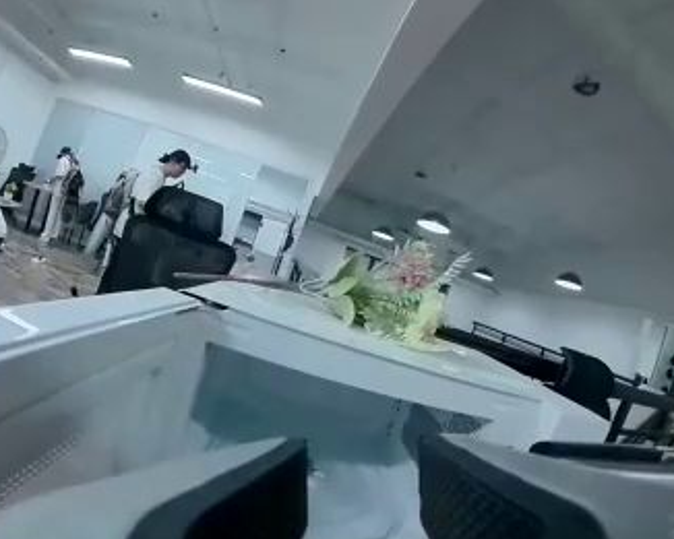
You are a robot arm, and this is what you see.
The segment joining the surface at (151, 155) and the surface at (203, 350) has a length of eighteen feet.
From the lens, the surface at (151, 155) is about fifteen feet away.
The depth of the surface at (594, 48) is five feet.
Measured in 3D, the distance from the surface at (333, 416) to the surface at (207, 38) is fifteen feet.
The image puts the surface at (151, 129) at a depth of fifteen feet.
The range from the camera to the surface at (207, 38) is eleven feet.
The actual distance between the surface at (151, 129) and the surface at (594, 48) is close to eighteen feet.
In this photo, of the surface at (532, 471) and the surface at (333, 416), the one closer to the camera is the surface at (532, 471).
